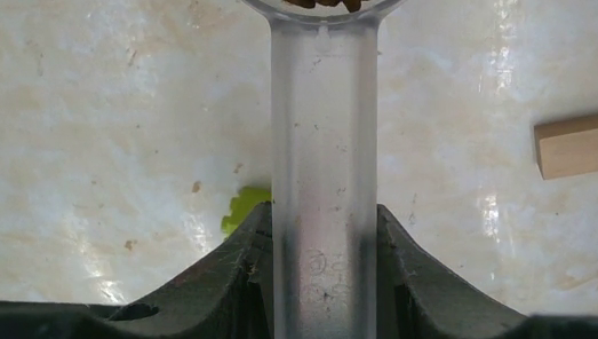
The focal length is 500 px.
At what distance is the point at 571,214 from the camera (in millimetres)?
261

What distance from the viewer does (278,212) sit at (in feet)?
0.373

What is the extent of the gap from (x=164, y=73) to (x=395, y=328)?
20.8cm

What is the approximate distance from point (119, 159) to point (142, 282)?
0.341 feet

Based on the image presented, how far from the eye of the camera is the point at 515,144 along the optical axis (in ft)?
0.793

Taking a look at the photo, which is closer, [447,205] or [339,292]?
[339,292]

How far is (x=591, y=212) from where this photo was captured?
0.843 ft

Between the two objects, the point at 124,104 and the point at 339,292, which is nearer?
the point at 339,292

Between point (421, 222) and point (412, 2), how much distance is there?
0.127m

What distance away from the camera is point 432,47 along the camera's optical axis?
0.220 meters

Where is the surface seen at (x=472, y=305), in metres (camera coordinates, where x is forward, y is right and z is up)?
(0.076, 0.027, -0.021)

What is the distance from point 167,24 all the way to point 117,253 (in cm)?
17.2

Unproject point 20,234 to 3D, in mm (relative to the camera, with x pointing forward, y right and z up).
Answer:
(346, -185, -42)

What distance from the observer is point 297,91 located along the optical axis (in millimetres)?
107

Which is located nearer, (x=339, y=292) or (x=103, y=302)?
(x=339, y=292)

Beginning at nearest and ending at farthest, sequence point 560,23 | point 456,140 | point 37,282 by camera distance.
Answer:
point 560,23 < point 456,140 < point 37,282

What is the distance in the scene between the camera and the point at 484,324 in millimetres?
64

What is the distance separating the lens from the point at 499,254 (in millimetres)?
285

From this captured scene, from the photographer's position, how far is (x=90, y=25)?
244mm

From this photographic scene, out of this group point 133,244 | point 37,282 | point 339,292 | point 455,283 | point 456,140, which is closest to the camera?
point 455,283

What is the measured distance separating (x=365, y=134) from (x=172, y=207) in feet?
0.726

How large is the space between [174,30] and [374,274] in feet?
0.568

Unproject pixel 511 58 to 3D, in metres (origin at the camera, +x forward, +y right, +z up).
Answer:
(0.216, 0.097, 0.050)
